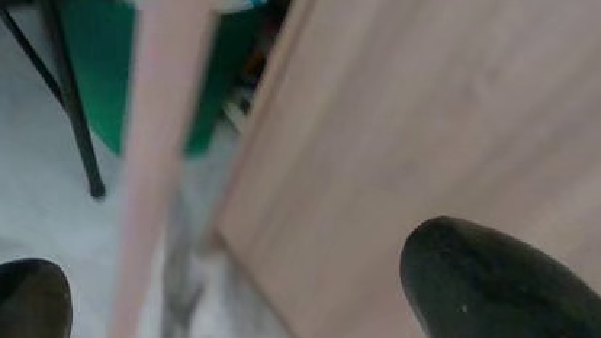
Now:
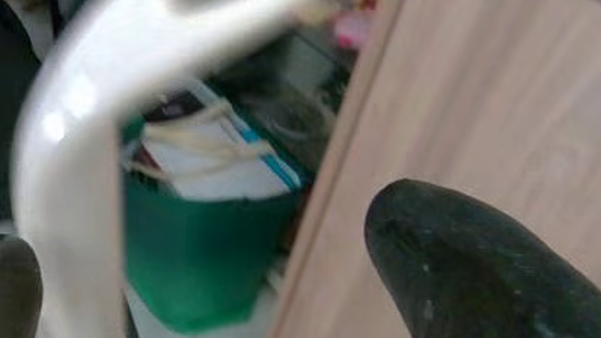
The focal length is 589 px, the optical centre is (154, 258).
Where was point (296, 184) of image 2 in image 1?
[262, 1]
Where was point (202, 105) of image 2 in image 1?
out of view
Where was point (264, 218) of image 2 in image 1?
[229, 36]
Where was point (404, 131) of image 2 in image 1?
out of view
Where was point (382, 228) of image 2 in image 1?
on the gripper
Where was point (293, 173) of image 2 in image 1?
out of view
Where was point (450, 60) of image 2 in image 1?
out of view
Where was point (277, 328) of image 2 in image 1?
[247, 146]
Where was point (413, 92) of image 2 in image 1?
out of view
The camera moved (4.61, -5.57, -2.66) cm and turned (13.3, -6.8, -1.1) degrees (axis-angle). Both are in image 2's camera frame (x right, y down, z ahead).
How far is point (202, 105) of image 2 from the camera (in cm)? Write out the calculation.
In image 1: out of view, so can't triangulate
Estimated depth ≈ 110.5 cm
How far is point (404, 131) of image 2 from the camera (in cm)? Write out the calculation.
In image 1: out of view, so can't triangulate
Estimated depth ≈ 46.2 cm
